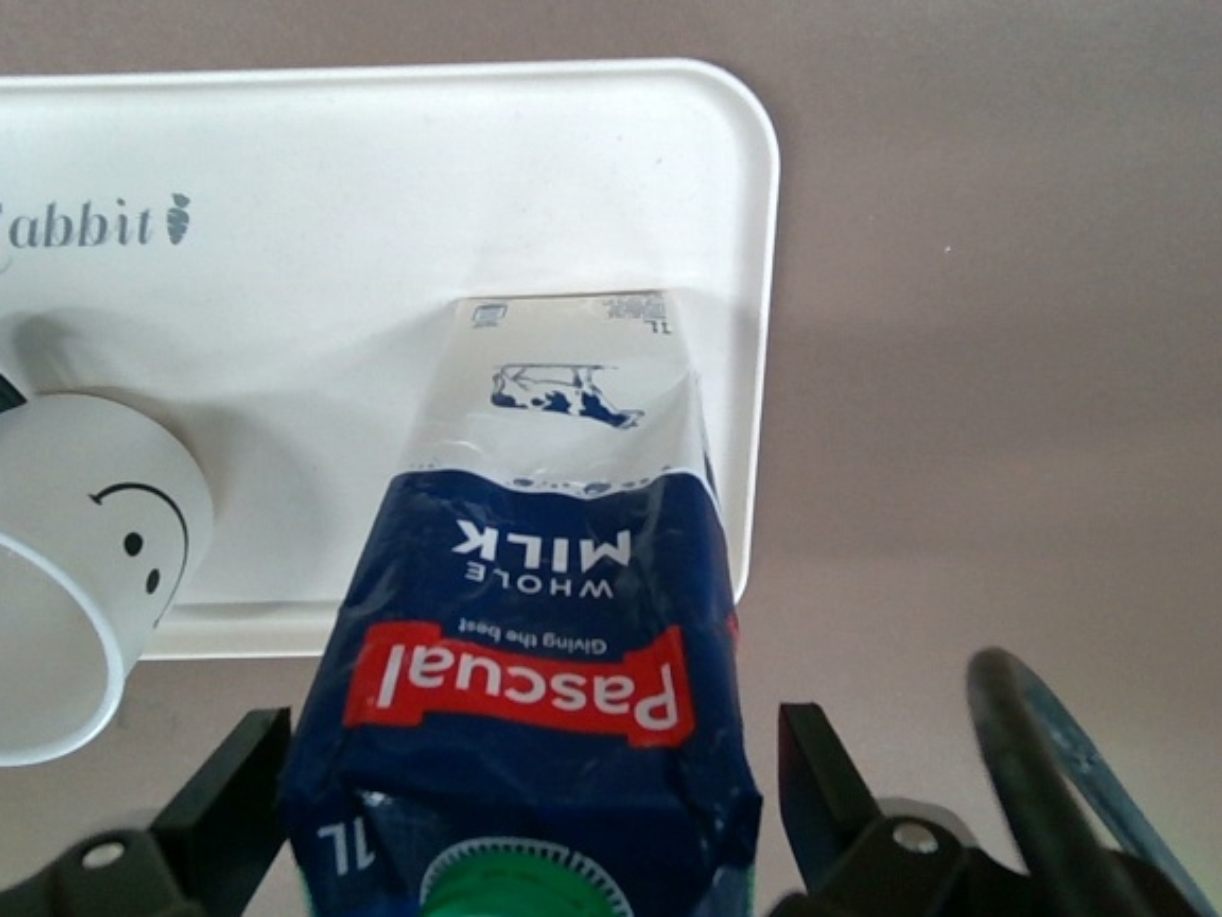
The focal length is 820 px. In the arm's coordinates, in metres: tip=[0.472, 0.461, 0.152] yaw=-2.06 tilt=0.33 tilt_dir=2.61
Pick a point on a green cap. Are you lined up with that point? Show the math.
Green cap: pixel (489, 888)
Going straight down, the gripper lands at: (560, 403)
Error right in the image ≈ -0.003 m
Error up in the image ≈ 0.022 m, ignoring height (the point only appears below the landing spot because of the viewpoint)
Image right, in the arm's axes = (cos(yaw), sin(yaw)) = (cos(-2.06), sin(-2.06)) = (-0.470, -0.883)
Image up, in the arm's axes = (-sin(yaw), cos(yaw)) = (0.883, -0.470)
Move = error right × image right + error up × image up = -0.003 × (-0.470, -0.883) + 0.022 × (0.883, -0.470) = (0.021, -0.008) m
New position = tip + move = (0.472, 0.461) + (0.021, -0.008) = (0.493, 0.453) m
Length of the move = √(0.021² + (-0.008)²) = 0.022 m
Lined up (within 0.02 m)? 0.022 ≥ 0.02, so no
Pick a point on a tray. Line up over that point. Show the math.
Tray: pixel (234, 255)
Going straight down, the gripper lands at: (560, 403)
Error right in the image ≈ -0.108 m
Error up in the image ≈ 0.058 m
Image right, in the arm's axes = (cos(yaw), sin(yaw)) = (cos(-2.06), sin(-2.06)) = (-0.470, -0.883)
Image up, in the arm's axes = (-sin(yaw), cos(yaw)) = (0.883, -0.470)
Move = error right × image right + error up × image up = -0.108 × (-0.470, -0.883) + 0.058 × (0.883, -0.470) = (0.102, 0.068) m
New position = tip + move = (0.472, 0.461) + (0.102, 0.068) = (0.574, 0.529) m
Length of the move = √(0.102² + 0.068²) = 0.123 m
Lined up to begin with (within 0.02 m)? 0.123 ≥ 0.02, so no
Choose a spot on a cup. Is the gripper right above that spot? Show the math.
Cup: pixel (60, 523)
Going straight down, the gripper lands at: (560, 403)
Error right in the image ≈ -0.142 m
Error up in the image ≈ -0.001 m
Image right, in the arm's axes = (cos(yaw), sin(yaw)) = (cos(-2.06), sin(-2.06)) = (-0.470, -0.883)
Image up, in the arm's axes = (-sin(yaw), cos(yaw)) = (0.883, -0.470)
Move = error right × image right + error up × image up = -0.142 × (-0.470, -0.883) + (-0.001) × (0.883, -0.470) = (0.066, 0.126) m
New position = tip + move = (0.472, 0.461) + (0.066, 0.126) = (0.538, 0.587) m
Length of the move = √(0.066² + 0.126²) = 0.142 m
Lined up (within 0.02 m)? 0.142 ≥ 0.02, so no
